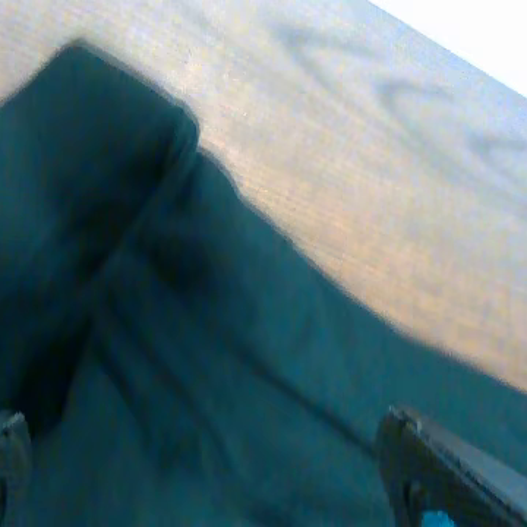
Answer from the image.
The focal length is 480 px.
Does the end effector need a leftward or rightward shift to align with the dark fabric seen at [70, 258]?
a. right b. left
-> b
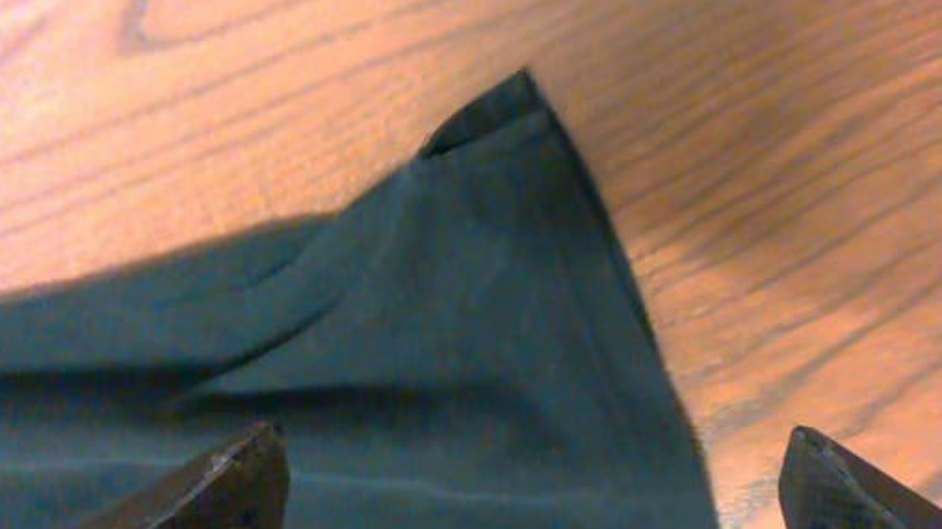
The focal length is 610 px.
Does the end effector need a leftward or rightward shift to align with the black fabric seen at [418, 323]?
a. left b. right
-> a
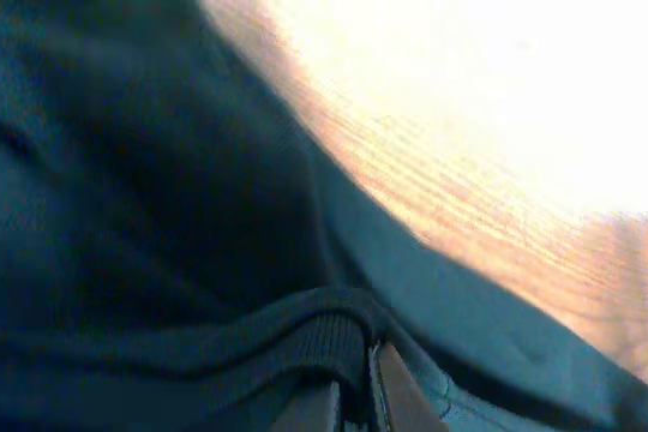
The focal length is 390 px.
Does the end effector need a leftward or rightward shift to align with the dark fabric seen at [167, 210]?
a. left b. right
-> a
